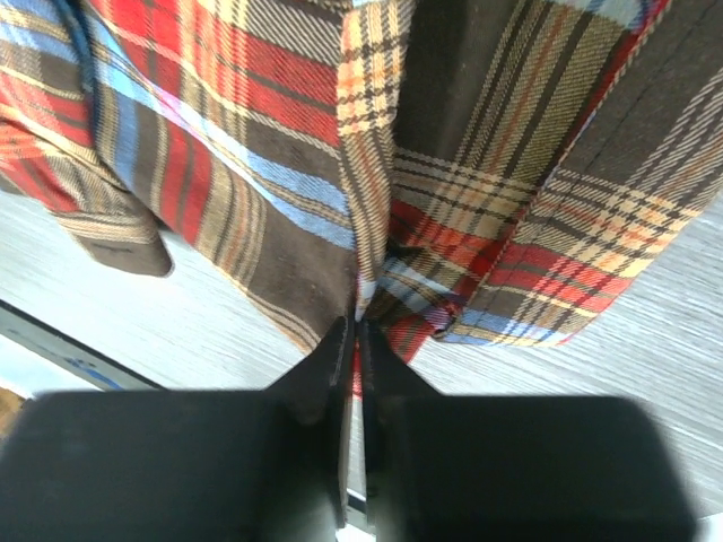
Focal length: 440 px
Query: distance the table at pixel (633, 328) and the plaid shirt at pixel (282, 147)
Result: 13.1 centimetres.
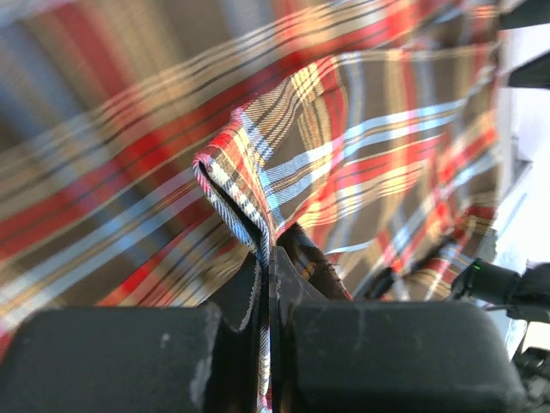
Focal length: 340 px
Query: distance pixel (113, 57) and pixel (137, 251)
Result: 10.0 centimetres.
